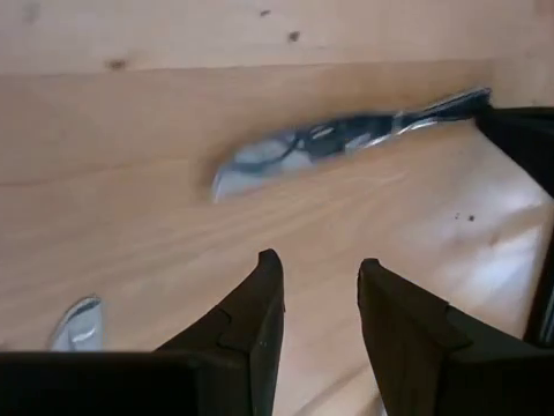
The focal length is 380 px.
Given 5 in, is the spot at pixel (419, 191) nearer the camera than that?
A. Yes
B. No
B. No

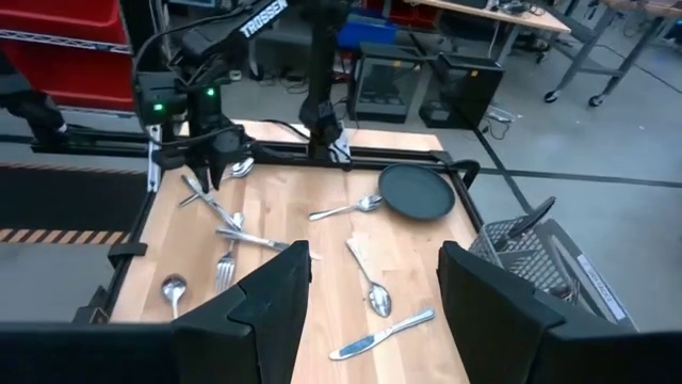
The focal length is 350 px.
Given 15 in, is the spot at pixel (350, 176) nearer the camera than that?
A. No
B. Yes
A. No

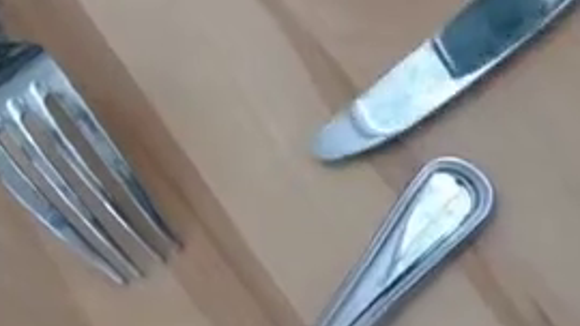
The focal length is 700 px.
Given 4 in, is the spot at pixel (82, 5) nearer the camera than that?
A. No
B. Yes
A. No

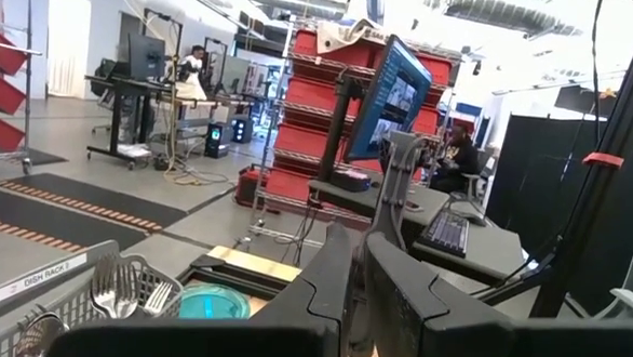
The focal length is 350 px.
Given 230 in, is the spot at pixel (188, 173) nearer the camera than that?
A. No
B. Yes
B. Yes

